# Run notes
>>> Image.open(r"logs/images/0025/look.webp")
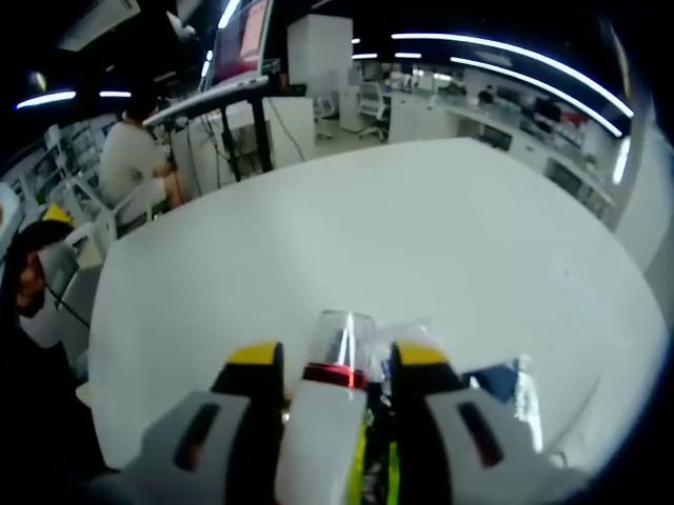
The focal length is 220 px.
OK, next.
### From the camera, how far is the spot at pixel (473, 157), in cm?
49.5 cm

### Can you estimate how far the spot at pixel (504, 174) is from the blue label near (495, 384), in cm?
54.1 cm

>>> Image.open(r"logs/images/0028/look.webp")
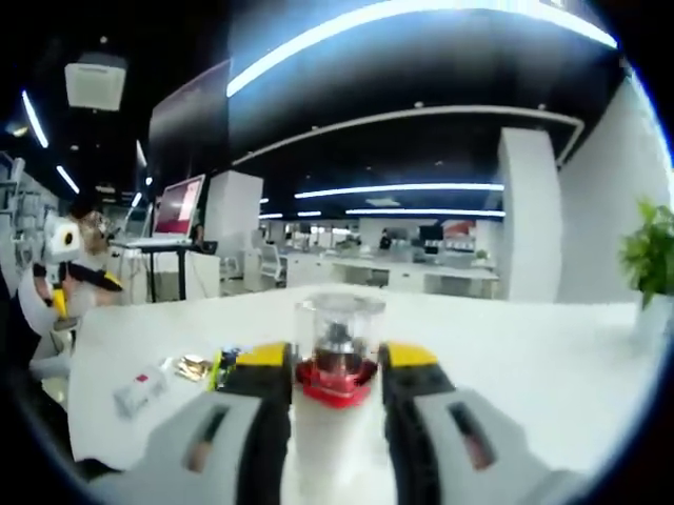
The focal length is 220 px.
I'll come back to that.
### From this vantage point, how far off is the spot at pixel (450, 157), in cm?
330.8 cm

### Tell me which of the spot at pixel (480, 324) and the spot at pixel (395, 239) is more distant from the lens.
the spot at pixel (395, 239)

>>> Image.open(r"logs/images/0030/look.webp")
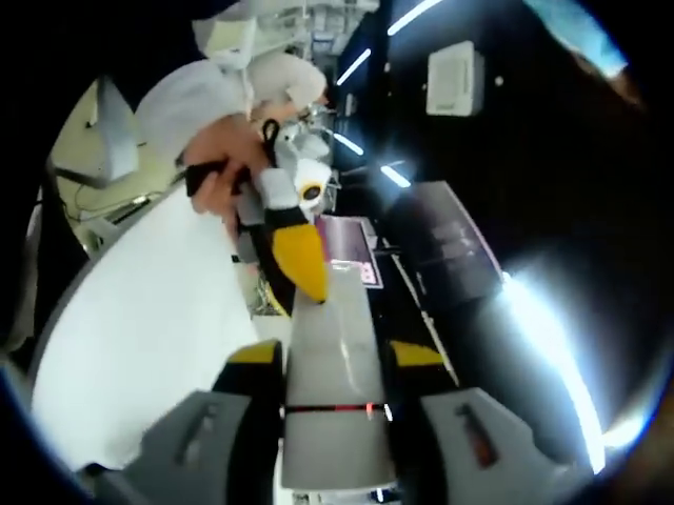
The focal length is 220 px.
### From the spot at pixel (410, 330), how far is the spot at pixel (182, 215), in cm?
411.9 cm

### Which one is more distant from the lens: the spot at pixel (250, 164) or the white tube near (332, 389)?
the spot at pixel (250, 164)

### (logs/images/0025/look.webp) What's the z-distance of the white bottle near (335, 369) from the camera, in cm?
10.3 cm

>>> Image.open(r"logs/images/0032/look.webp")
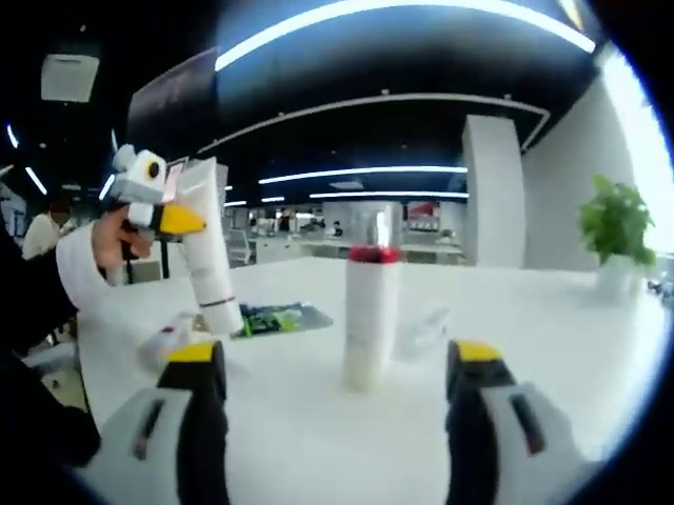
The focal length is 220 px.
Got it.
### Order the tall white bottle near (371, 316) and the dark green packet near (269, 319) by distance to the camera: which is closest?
the tall white bottle

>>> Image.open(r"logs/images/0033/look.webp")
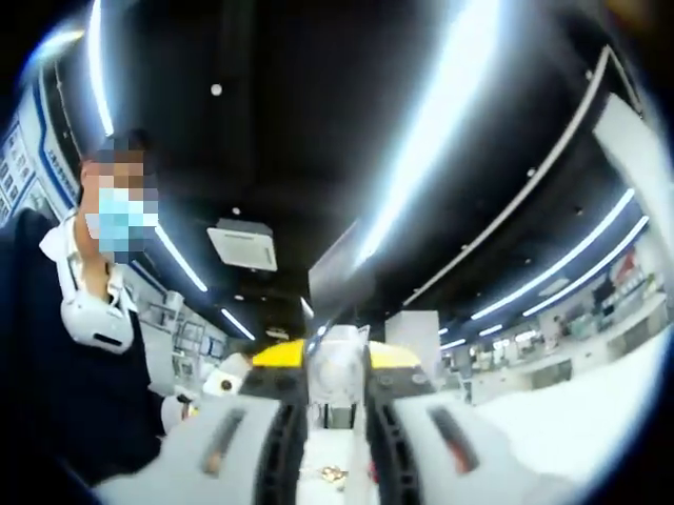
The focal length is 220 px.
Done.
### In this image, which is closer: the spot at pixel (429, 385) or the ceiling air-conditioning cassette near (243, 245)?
the spot at pixel (429, 385)

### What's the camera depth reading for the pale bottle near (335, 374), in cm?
9.8 cm

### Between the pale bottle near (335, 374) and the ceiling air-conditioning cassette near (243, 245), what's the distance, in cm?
309.8 cm

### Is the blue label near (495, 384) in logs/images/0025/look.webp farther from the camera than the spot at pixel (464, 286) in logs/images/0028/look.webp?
no

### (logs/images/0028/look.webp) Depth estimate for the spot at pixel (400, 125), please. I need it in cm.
277.5 cm

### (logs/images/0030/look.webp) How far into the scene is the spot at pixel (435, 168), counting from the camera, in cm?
275.7 cm

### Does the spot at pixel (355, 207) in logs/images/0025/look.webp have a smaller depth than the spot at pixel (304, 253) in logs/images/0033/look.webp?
yes

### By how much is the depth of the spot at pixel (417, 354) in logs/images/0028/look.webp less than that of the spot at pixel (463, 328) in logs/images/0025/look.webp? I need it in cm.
6.7 cm

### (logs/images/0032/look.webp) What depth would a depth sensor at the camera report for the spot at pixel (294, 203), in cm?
483.2 cm

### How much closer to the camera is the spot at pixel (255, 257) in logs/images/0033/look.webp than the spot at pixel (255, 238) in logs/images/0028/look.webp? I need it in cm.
91.9 cm

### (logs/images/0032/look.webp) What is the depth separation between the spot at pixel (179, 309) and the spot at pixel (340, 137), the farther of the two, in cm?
336.6 cm

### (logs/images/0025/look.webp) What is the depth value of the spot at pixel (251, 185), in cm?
35.2 cm

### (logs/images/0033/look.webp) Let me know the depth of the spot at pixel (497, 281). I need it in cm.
363.7 cm

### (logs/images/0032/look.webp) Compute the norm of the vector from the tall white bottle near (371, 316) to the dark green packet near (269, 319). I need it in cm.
21.6 cm

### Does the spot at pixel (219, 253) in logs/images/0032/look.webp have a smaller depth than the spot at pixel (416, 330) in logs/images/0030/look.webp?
yes

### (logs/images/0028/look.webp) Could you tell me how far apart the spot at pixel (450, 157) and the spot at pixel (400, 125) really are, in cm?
122.1 cm

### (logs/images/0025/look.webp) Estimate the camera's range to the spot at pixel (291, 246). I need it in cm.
23.8 cm

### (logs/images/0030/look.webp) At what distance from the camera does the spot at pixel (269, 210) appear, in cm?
14.1 cm

